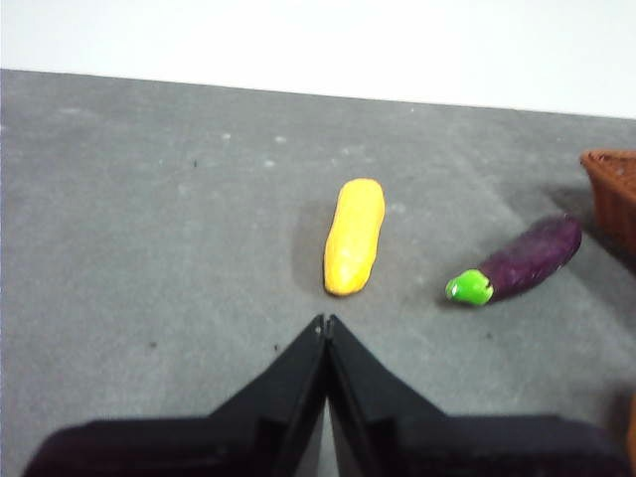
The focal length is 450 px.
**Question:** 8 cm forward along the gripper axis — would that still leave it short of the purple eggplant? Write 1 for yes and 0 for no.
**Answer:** 1

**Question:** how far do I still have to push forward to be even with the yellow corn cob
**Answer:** 19.5 cm.

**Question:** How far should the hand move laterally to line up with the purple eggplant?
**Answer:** 14.6 cm to the right.

